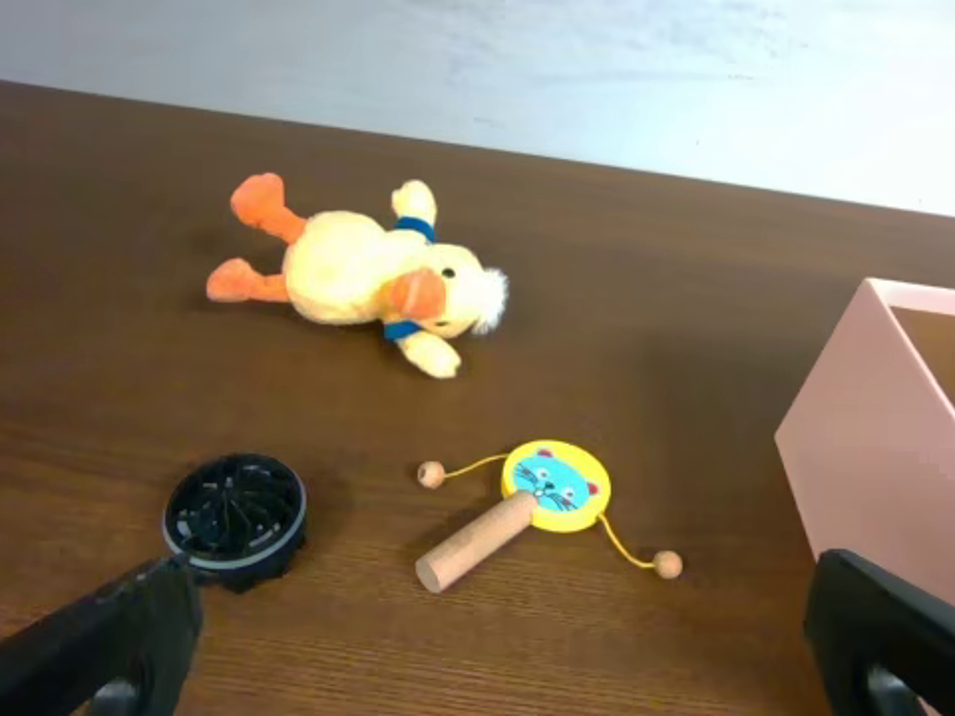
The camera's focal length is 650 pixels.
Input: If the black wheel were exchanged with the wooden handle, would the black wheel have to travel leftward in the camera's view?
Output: no
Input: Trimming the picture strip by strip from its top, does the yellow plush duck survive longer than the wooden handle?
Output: no
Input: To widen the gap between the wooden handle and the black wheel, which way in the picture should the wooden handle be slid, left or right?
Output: right
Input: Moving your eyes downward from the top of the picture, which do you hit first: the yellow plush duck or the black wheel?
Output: the yellow plush duck
